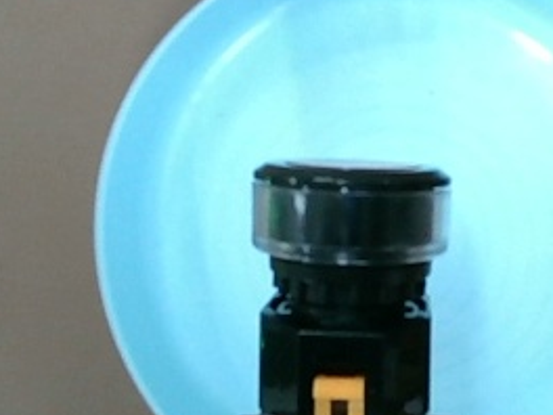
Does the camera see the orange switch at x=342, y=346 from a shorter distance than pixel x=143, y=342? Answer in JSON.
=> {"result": true}
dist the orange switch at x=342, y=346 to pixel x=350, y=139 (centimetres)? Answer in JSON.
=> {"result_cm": 13.2}
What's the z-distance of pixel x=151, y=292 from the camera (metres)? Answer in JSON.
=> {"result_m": 0.276}
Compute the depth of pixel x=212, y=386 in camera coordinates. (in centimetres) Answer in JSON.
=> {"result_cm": 27.7}
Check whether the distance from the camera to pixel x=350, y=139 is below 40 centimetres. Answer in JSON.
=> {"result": true}
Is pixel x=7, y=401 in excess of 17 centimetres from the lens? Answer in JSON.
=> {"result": true}
